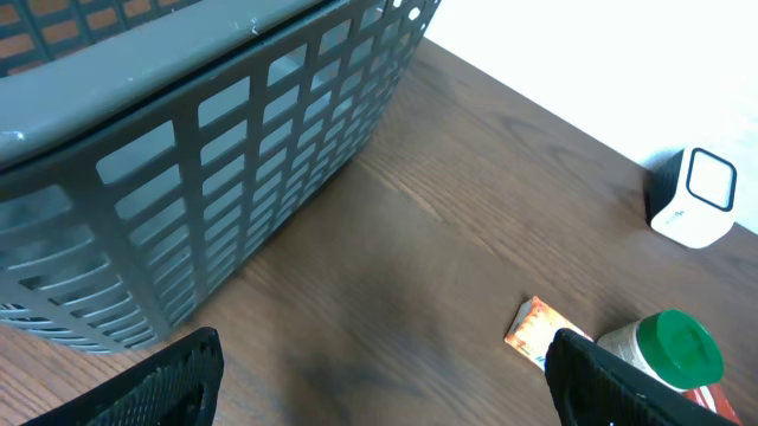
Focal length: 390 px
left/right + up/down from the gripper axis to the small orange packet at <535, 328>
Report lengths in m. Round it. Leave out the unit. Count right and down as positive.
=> [+0.15, +0.18]
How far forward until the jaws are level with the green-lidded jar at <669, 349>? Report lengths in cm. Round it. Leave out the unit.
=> 17
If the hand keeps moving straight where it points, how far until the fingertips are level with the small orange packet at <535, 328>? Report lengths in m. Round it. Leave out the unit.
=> 0.21
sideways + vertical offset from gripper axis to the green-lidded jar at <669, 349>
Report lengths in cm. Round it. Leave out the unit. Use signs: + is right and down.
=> [+25, +18]
